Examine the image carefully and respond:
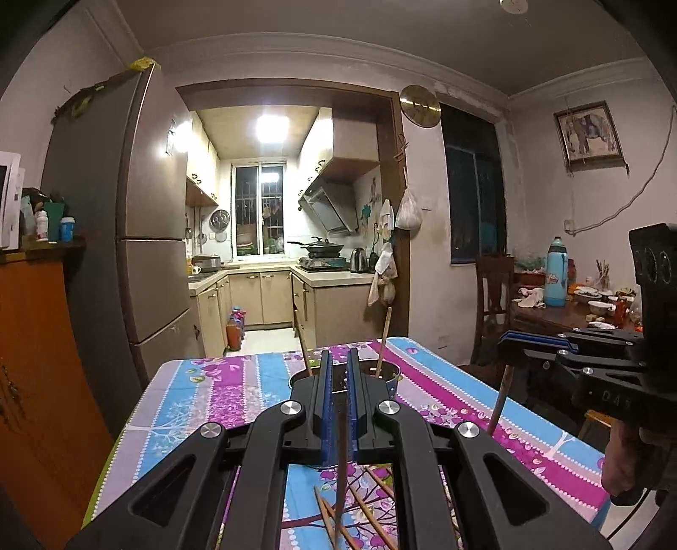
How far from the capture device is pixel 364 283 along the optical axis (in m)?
1.86

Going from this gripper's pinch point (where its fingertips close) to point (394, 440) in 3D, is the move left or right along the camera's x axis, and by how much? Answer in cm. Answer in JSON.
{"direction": "right", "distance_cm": 1.8}

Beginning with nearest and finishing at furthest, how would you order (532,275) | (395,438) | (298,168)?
1. (395,438)
2. (532,275)
3. (298,168)

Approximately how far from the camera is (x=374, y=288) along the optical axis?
174.5 centimetres

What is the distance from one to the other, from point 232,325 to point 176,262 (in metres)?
1.65

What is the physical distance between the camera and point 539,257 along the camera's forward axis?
1699mm

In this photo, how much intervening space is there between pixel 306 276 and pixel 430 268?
0.93 meters

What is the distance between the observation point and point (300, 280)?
2311 millimetres

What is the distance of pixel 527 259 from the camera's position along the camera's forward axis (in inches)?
69.79

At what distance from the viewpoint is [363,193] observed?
220.3 centimetres

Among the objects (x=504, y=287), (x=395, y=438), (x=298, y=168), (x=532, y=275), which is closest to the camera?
(x=395, y=438)

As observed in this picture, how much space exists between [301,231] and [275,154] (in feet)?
3.83

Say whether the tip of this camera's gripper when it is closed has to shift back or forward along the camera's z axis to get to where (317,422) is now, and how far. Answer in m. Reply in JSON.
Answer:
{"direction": "back", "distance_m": 0.053}

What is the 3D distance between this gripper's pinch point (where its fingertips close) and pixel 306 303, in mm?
1974

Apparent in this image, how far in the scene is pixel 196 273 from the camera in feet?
8.62

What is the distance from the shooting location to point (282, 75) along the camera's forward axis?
1220 mm

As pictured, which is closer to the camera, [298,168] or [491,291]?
[491,291]

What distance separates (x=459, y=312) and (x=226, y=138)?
2950mm

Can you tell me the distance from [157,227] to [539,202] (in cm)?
274.4

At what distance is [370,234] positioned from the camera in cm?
214.6

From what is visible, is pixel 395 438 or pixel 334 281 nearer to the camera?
pixel 395 438

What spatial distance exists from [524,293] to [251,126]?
2.83 m

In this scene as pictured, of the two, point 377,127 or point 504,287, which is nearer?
point 377,127

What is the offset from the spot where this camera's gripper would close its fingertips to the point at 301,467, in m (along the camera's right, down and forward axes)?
(-0.052, 0.229, 0.185)

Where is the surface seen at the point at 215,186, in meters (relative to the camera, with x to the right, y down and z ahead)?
(-1.548, -1.290, 2.882)

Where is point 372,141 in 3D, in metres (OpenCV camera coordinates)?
(0.264, -1.097, 1.727)

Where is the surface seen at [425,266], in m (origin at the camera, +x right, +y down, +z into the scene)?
(0.581, -0.142, 1.662)
